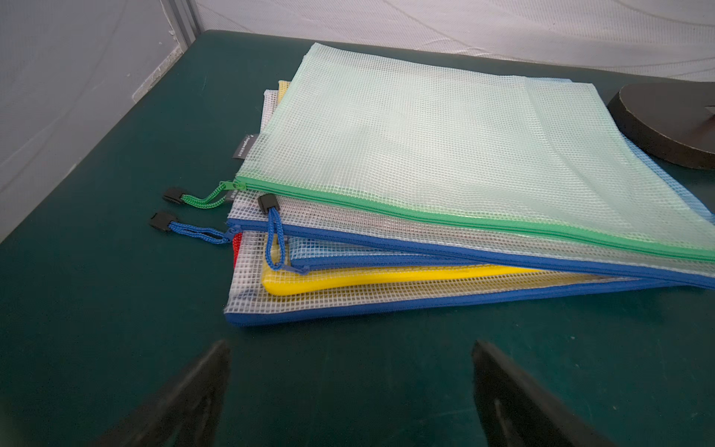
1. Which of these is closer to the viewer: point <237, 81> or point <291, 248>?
Closer: point <291, 248>
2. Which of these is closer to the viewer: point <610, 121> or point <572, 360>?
Closer: point <572, 360>
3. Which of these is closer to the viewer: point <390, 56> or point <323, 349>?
Closer: point <323, 349>
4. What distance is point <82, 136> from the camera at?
It's roughly 0.284m from the lens.
